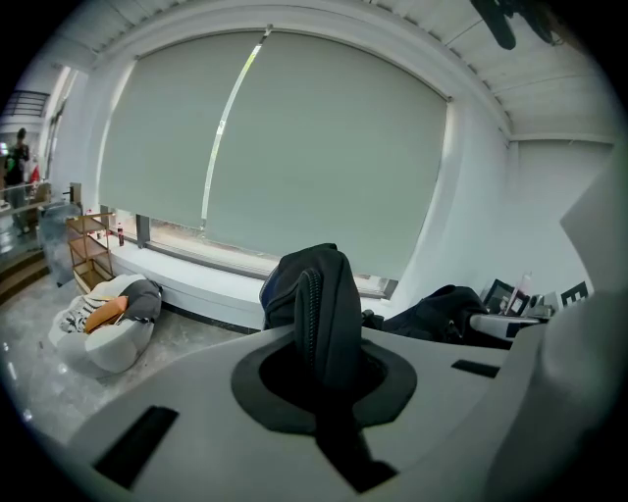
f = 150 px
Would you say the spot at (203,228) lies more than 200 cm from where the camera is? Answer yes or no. no
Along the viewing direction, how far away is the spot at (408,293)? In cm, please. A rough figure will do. 111 cm
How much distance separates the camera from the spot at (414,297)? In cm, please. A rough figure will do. 105 cm
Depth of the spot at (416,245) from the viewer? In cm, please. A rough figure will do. 112 cm
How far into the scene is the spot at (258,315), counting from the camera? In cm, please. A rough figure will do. 96 cm
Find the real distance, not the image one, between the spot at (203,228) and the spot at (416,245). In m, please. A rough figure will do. 1.69 m
